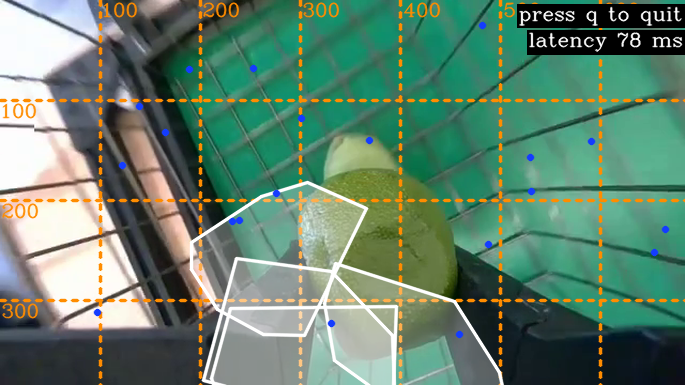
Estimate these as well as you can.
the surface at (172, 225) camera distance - 10 inches
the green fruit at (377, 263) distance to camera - 3 inches
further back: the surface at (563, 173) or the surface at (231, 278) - the surface at (231, 278)
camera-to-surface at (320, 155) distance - 10 inches
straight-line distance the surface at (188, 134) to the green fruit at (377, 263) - 9 inches
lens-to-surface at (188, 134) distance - 10 inches
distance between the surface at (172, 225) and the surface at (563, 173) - 11 inches
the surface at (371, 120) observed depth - 9 inches
